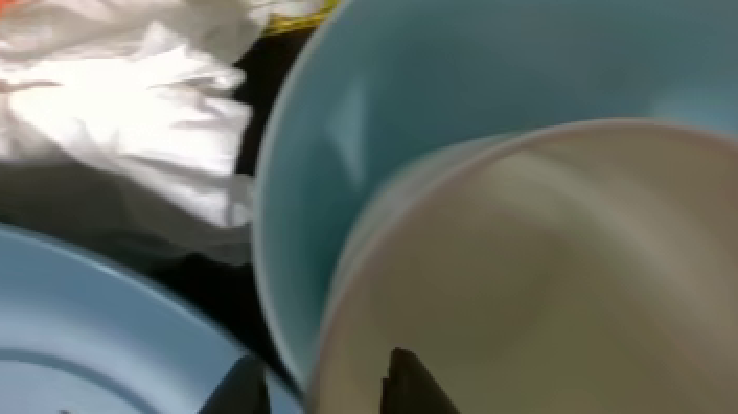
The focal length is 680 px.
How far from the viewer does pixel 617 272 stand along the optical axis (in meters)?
0.137

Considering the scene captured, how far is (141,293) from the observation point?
0.119 metres

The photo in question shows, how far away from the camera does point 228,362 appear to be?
12.7 centimetres

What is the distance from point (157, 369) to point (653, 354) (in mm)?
106

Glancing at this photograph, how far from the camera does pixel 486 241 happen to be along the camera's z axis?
144mm

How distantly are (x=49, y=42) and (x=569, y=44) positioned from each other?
0.110m

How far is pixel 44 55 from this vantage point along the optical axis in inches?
4.94

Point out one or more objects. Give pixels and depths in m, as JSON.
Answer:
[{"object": "smooth cream-white cup", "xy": [634, 337], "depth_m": 0.136}, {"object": "light-blue bowl", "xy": [571, 1], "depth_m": 0.145}]

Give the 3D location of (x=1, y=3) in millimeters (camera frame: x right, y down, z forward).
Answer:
(-77, -43, 134)

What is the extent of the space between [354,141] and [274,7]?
0.033 metres

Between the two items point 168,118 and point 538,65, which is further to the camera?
point 538,65

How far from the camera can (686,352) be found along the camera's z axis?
131 mm

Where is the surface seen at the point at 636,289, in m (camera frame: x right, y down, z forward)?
(0.051, 0.016, 0.136)

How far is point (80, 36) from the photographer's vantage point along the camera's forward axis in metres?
0.127

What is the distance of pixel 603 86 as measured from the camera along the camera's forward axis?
0.513 feet

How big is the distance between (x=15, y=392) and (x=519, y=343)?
4.75 inches

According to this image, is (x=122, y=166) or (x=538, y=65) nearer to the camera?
(x=122, y=166)
